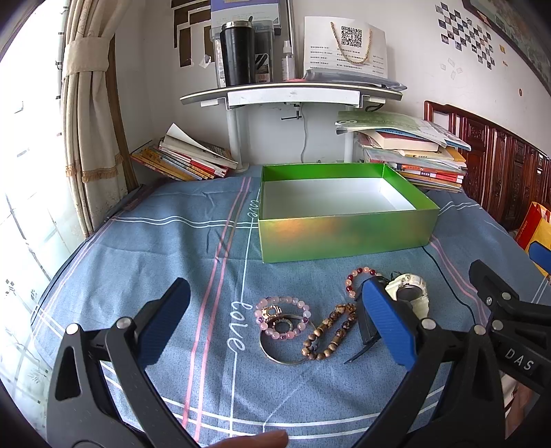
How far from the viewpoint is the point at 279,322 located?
0.21m

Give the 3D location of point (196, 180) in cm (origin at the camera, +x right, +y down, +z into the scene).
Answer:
(-22.0, -10.7, 55.7)

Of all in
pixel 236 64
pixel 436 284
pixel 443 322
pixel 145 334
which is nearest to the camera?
pixel 145 334

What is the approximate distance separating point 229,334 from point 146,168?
0.59 meters

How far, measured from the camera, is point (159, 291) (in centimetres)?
25.0

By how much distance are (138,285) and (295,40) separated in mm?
633

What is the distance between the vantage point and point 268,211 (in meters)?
0.40

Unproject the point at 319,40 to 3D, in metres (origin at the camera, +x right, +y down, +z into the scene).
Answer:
(0.113, -0.450, 0.384)

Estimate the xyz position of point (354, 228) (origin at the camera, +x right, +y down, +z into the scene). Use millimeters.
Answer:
(103, 13, 261)

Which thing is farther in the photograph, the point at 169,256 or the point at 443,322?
the point at 169,256

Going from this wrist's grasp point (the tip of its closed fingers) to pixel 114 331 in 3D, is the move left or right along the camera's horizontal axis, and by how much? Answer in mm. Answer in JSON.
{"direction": "left", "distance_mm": 62}

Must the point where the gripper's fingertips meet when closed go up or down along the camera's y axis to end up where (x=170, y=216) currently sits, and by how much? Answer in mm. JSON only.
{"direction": "up", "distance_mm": 39}

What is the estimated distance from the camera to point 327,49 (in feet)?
1.30

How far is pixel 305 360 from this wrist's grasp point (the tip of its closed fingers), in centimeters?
11.4

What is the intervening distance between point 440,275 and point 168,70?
2.862ft

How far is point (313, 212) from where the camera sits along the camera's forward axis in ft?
1.29

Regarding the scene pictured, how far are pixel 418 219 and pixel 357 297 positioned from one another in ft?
0.49

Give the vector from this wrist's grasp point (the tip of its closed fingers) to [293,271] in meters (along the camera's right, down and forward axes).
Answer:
(0.025, 0.035, 0.146)

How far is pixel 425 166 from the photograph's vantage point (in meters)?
0.41

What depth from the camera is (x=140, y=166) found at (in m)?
0.54

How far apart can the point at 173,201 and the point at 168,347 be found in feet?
1.20

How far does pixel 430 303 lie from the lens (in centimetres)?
20.0

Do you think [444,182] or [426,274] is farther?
[444,182]

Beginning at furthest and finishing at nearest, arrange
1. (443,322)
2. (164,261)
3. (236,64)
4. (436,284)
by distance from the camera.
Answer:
(236,64) → (164,261) → (436,284) → (443,322)

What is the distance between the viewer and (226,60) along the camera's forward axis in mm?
338

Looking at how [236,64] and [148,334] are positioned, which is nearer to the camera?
[148,334]

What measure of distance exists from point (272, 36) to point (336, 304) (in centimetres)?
55.9
